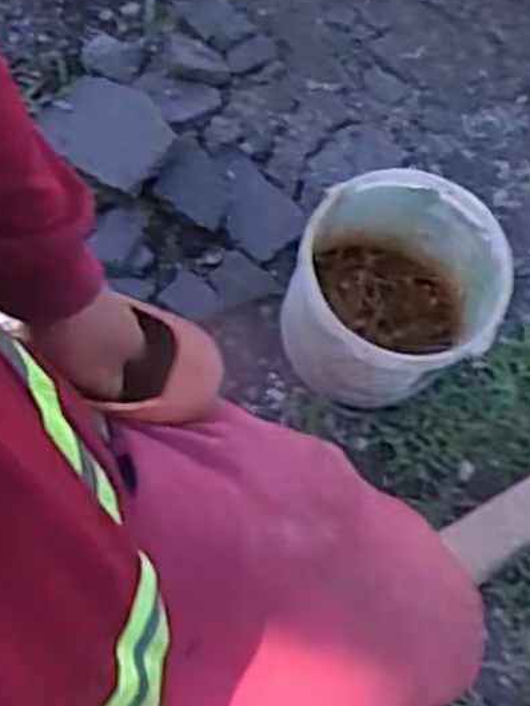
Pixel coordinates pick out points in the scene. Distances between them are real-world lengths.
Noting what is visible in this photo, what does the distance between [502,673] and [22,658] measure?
2.206 ft

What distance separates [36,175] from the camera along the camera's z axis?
18.84 inches

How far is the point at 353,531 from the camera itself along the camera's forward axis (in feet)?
2.13

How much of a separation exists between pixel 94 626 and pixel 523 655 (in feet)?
2.10

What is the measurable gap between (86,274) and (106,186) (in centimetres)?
48.2

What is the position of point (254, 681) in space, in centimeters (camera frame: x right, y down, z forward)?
(-0.7, 18.5, 57.4)

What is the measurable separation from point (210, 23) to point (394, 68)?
0.22 metres

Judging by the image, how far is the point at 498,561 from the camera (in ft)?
2.84

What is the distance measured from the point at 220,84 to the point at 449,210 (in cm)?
35.4

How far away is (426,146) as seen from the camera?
41.48 inches

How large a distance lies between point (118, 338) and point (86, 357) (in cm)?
3.7

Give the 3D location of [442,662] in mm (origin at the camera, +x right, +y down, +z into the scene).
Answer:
(120, 208, 692)

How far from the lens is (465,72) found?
3.581 feet

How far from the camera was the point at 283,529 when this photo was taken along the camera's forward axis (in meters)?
0.62

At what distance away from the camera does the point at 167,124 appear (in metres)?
1.01

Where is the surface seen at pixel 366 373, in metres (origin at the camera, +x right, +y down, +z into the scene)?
(0.088, 0.015, 0.853)

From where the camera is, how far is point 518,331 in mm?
985

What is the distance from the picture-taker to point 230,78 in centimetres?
106.2
